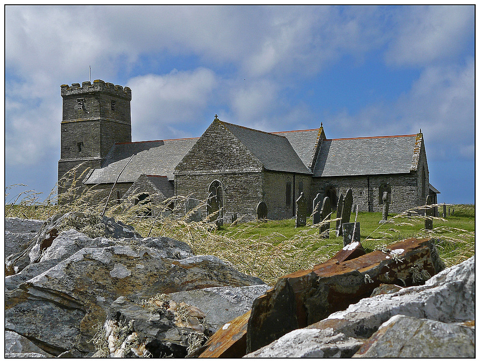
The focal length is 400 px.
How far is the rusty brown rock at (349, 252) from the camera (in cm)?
399.8
